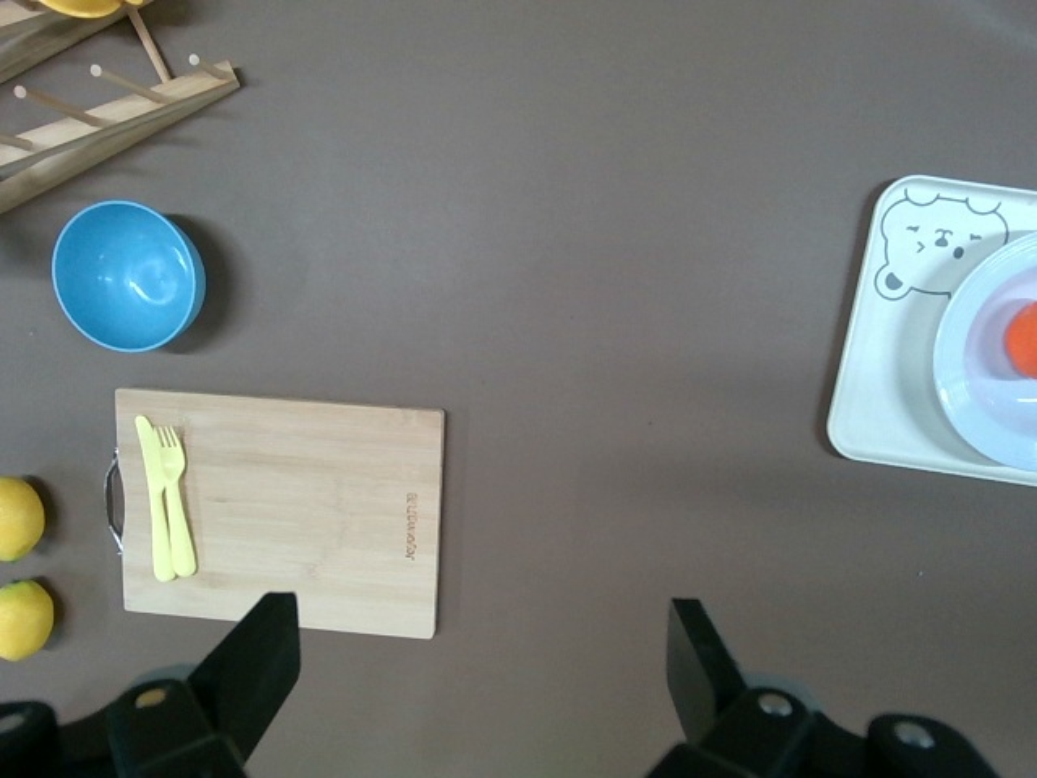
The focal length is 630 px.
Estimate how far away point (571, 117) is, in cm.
57.4
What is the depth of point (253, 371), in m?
0.622
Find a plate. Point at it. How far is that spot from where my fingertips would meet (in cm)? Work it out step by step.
Where the fingertips would meet: pixel (484, 633), depth ≈ 16.4 cm
Plate: pixel (981, 365), depth ≈ 58.8 cm
Forward = object depth - fingertip depth = 58.8 - 16.4 = 42.4 cm
Right of the fingertips ≈ 44.3 cm
Down from the fingertips ≈ -9.1 cm
Total distance = √(forward² + right² + down²) = √(42.4² + 44.3² + (-9.1)²) = 62.0 cm
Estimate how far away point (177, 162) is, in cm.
59.6
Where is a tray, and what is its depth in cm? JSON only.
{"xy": [908, 359], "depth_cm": 58.9}
